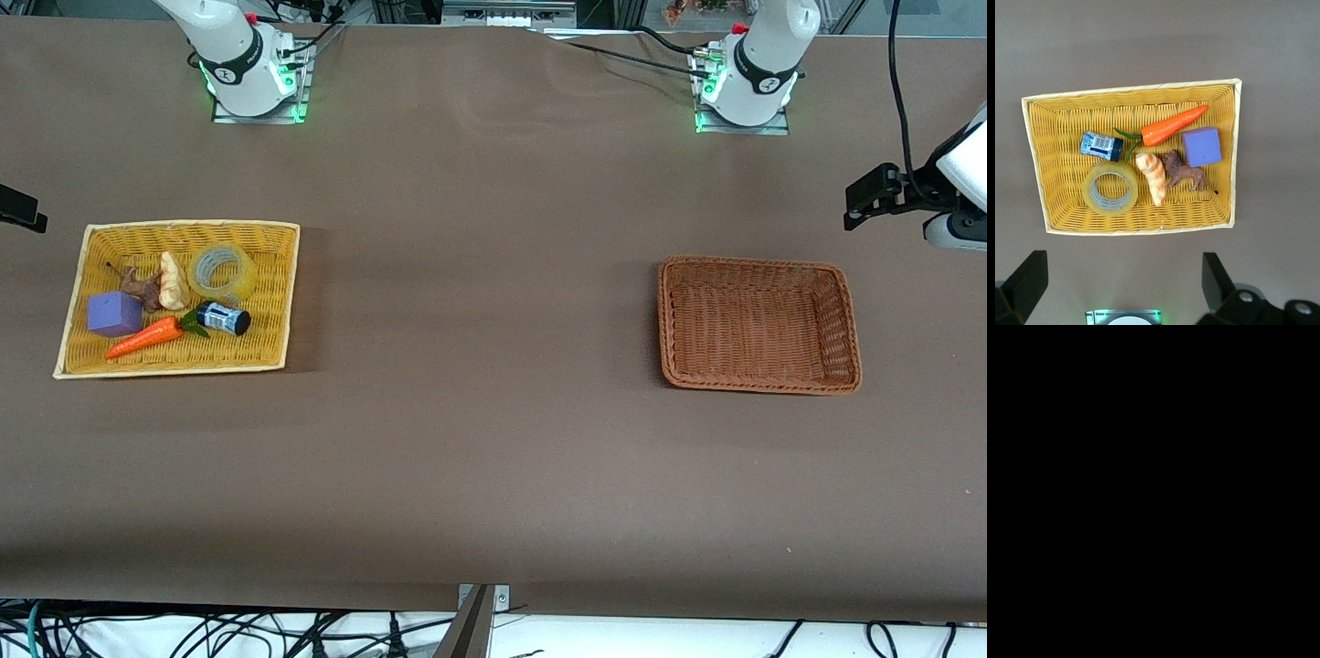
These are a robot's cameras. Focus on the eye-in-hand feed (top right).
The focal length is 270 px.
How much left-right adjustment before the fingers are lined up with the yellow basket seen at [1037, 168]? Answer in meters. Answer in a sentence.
The left/right displacement of the yellow basket seen at [1037, 168] relative to the tool tip is 0.191 m left.
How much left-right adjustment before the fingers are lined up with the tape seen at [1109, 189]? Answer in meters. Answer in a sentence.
The left/right displacement of the tape seen at [1109, 189] relative to the tool tip is 0.061 m left.
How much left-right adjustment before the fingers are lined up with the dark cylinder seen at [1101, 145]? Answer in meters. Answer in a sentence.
The left/right displacement of the dark cylinder seen at [1101, 145] relative to the tool tip is 0.068 m left.
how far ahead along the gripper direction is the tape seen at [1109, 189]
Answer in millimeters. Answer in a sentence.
Along the tool axis, the tape seen at [1109, 189] sits beyond the tool tip by 409 mm.
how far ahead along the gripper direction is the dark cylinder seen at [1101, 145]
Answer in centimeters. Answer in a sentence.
For the fingertips to be even with the dark cylinder seen at [1101, 145], the arm must advance 34.9 cm.
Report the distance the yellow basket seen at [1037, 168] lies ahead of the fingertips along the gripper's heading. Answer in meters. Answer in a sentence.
The yellow basket seen at [1037, 168] lies ahead of the gripper tips, along the gripper axis, by 0.345 m.
